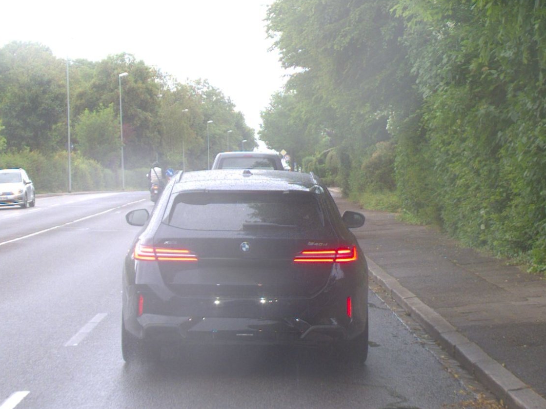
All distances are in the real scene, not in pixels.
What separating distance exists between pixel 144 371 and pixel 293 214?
152 centimetres

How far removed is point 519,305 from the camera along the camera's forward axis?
17.1 meters

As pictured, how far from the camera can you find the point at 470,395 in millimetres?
11567

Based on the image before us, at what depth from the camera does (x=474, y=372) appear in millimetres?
12607

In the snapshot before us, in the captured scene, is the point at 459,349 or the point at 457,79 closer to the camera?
the point at 459,349

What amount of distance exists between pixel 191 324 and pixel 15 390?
4.19 feet

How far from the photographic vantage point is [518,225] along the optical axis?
2339 cm

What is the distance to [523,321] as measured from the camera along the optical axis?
15.6 meters

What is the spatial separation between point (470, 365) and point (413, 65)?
19037 mm

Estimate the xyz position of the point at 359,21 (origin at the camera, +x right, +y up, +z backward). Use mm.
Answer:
(1596, 3337, -30696)

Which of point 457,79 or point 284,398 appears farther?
point 457,79

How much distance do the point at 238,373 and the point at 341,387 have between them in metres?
0.73

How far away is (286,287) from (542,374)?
1893 millimetres

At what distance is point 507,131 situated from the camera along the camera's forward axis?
23555mm

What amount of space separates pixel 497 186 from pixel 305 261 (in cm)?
1232

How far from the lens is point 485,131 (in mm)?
23875

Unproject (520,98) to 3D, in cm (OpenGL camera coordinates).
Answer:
(348, 148, -2356)

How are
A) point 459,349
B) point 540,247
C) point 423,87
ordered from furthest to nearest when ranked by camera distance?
point 423,87 → point 540,247 → point 459,349

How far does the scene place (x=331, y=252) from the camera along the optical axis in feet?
38.3

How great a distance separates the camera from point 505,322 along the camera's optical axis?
51.2 ft

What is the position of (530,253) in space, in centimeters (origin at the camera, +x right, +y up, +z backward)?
(358, -68, -2338)

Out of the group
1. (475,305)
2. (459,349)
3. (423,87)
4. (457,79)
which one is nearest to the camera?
(459,349)
